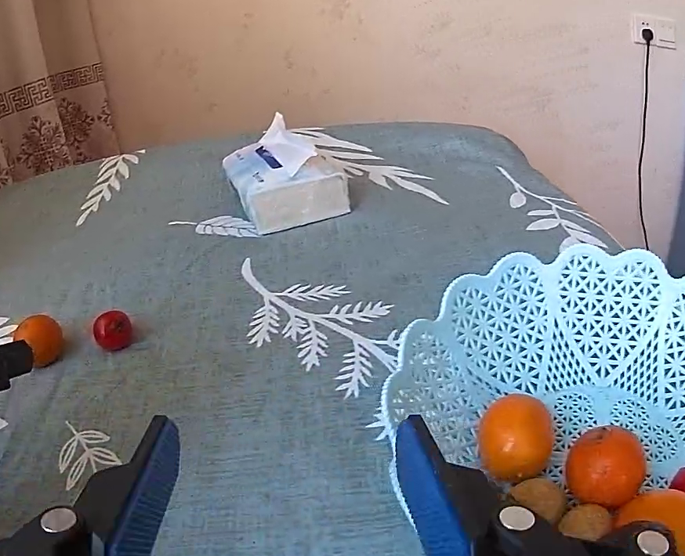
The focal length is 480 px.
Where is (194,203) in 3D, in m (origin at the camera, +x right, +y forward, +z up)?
(-0.159, 0.504, 0.082)

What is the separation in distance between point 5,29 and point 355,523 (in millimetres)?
969

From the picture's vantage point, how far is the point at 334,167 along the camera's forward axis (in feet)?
1.431

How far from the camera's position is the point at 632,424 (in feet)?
0.692

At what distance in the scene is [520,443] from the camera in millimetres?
188

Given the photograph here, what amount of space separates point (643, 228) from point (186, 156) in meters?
1.430

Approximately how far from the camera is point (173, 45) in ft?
3.486

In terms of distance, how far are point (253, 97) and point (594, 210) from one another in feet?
3.419

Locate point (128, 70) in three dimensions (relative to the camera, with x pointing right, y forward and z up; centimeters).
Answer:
(-53.8, 108.1, 54.9)

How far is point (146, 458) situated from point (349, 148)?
527mm

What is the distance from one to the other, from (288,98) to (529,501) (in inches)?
44.95

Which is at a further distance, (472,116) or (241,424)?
(472,116)

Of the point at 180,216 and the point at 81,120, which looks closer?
the point at 180,216

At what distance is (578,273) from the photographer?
0.831 feet

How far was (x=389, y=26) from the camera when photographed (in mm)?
1074

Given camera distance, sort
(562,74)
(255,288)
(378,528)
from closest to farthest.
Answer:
(378,528) < (255,288) < (562,74)

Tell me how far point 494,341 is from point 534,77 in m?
1.146

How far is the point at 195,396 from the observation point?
0.872 feet

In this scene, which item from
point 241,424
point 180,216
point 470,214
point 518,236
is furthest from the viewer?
point 180,216

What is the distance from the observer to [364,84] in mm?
1147

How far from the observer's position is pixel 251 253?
0.394 meters

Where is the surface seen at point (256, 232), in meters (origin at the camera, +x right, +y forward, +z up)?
(-0.076, 0.426, 0.041)

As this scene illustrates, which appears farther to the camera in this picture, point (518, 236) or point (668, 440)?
point (518, 236)
